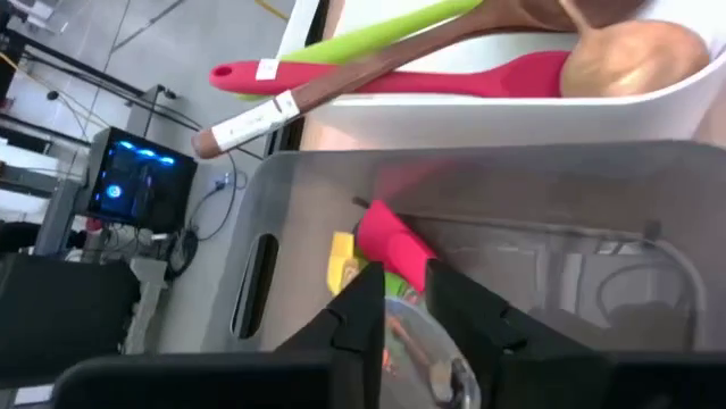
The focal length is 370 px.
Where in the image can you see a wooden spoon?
[615, 51]

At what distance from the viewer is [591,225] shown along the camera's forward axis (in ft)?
0.531

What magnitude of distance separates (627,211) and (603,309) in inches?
1.65

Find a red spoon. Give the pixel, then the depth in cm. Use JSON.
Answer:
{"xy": [397, 78], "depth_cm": 14.7}

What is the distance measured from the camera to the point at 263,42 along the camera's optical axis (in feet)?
7.060

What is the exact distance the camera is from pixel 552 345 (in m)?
0.058

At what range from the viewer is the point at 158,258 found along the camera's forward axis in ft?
6.973

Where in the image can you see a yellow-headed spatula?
[340,261]

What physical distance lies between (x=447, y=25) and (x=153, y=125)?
10.180ft

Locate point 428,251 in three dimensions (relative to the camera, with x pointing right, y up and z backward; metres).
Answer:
(0.033, -0.024, -0.186)

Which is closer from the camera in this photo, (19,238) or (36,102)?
(19,238)

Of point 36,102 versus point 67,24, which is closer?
point 36,102

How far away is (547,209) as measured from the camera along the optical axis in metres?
0.169

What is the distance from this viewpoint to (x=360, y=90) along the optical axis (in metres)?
0.145

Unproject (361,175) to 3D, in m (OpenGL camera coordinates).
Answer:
(-0.001, 0.015, -0.198)

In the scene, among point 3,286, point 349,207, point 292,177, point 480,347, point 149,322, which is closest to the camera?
point 480,347

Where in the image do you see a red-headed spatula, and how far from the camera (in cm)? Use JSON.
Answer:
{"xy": [391, 241], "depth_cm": 19.5}

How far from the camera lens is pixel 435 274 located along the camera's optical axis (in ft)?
0.306

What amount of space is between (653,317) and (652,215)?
0.041 meters

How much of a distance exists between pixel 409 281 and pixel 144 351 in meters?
2.329

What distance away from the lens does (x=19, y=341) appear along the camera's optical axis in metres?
1.597

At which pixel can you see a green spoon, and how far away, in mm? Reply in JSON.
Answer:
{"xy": [375, 32], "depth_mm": 165}
